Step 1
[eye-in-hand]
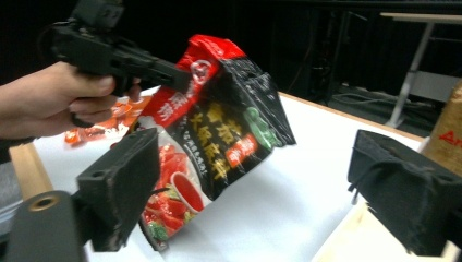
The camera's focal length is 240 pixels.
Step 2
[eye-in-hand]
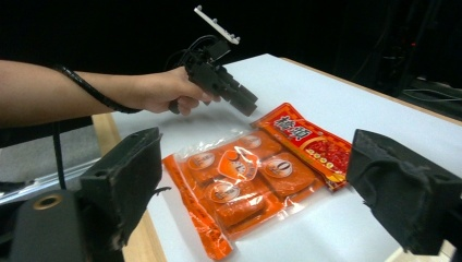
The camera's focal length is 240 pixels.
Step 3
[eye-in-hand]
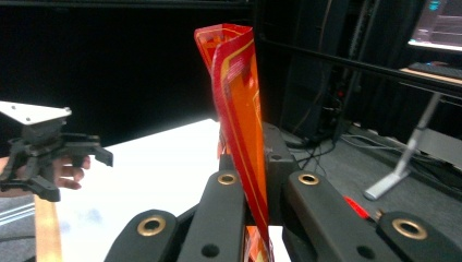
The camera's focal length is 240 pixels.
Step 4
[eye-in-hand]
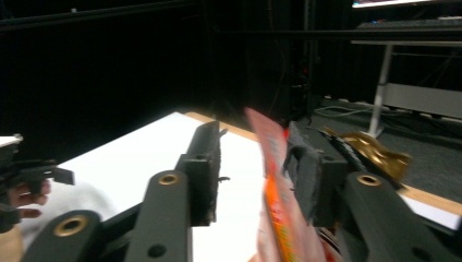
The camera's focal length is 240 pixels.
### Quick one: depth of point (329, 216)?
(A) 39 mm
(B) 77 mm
B

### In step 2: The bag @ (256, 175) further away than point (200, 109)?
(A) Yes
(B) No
B

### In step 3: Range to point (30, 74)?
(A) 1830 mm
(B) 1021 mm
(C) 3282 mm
B

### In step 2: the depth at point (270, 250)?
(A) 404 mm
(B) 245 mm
B

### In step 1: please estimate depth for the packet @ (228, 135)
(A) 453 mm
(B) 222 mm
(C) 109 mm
B

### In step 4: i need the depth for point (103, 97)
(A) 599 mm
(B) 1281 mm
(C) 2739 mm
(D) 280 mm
B

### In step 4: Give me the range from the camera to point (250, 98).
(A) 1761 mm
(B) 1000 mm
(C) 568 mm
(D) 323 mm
A

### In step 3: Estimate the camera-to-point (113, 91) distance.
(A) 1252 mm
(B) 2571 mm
A

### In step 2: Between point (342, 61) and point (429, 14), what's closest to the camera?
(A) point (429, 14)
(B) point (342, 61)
A

